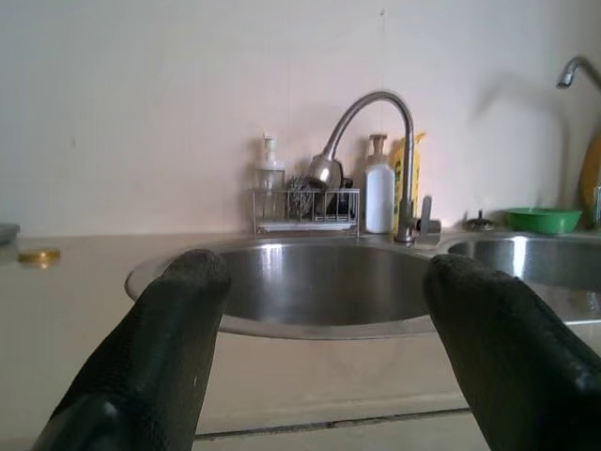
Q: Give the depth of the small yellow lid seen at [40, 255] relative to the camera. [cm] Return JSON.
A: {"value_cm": 51.9}
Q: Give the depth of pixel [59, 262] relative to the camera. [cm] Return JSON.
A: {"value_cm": 51.4}
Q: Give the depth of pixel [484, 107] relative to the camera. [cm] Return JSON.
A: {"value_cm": 80.5}
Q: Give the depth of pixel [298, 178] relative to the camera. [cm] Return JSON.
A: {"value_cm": 68.5}
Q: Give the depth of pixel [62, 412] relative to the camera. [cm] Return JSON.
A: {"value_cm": 5.7}
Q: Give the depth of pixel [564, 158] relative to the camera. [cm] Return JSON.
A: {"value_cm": 85.2}
